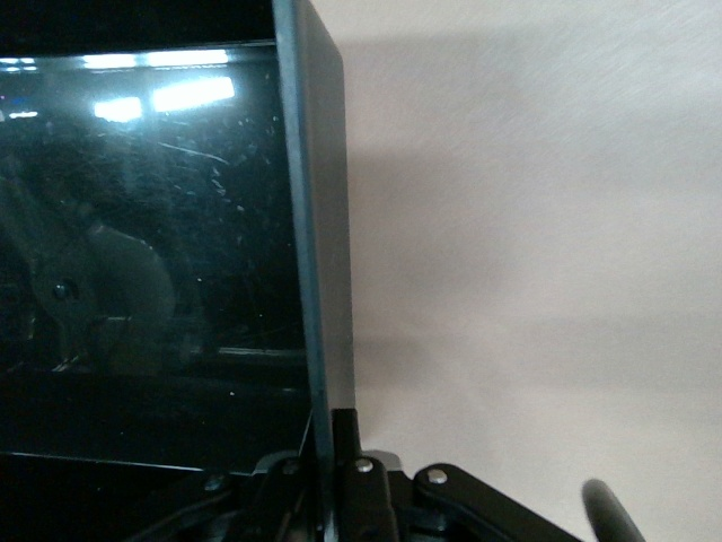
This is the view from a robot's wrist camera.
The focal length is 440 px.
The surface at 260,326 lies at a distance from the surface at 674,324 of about 20.1 centimeters.
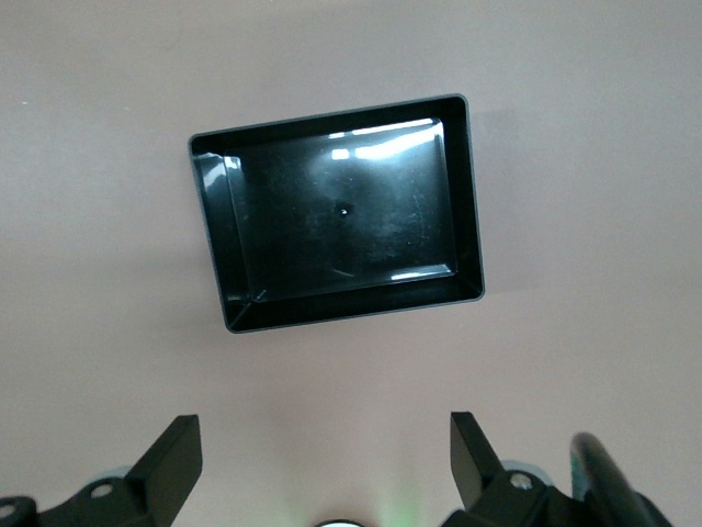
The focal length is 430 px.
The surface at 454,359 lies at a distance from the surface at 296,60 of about 47.4 centimeters.
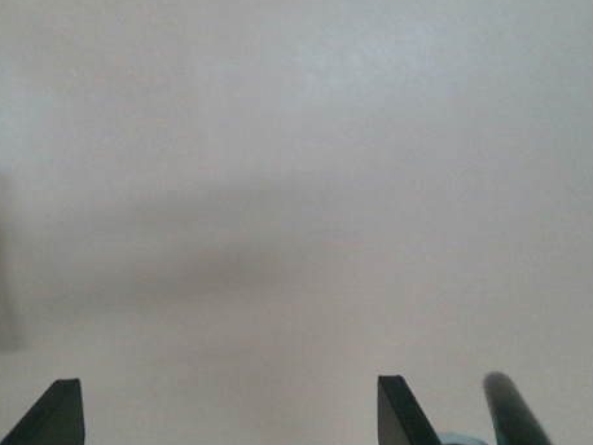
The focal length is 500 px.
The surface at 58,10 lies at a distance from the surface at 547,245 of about 67.5 centimeters.
